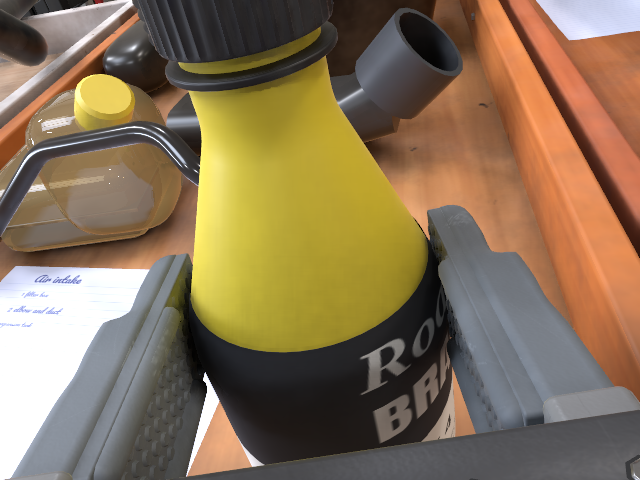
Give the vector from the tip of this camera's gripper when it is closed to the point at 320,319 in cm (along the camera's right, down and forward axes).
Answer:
(0.1, 0.7, -4.2)

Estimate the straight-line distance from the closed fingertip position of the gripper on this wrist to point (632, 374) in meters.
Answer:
0.13

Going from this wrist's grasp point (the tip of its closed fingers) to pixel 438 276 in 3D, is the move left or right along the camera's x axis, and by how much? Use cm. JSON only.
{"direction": "right", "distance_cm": 3.0}

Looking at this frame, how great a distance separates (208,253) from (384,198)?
40 mm

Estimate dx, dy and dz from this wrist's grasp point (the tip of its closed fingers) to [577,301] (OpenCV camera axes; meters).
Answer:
(0.125, 0.020, 0.106)

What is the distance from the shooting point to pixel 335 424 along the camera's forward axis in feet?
0.40

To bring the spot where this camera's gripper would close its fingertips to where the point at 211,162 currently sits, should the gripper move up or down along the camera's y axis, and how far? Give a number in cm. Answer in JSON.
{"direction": "up", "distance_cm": 2.5}

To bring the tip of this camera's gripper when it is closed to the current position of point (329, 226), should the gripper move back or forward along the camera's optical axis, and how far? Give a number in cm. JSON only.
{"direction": "back", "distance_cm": 4.6}

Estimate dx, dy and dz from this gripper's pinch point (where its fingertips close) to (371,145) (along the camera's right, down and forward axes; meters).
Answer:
(0.044, -0.089, 0.297)

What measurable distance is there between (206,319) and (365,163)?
5.1 centimetres

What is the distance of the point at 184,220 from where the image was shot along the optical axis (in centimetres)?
41.3

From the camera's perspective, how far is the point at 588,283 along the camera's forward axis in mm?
239

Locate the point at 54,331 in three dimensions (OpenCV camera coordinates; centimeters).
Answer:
(-16.7, 5.8, 33.9)

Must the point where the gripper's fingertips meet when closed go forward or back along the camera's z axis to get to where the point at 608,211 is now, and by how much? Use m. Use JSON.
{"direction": "forward", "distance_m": 0.100}

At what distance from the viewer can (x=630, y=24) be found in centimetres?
54.3

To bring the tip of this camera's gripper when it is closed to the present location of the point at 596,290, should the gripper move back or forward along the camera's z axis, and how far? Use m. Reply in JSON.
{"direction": "forward", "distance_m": 0.075}

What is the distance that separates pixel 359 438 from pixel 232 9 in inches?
3.78

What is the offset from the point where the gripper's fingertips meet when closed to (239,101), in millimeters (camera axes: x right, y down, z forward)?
(-13, -34, -57)

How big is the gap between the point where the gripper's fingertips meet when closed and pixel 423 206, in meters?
0.23

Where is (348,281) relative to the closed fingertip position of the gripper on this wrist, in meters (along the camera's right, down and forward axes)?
(0.007, -0.001, -0.042)
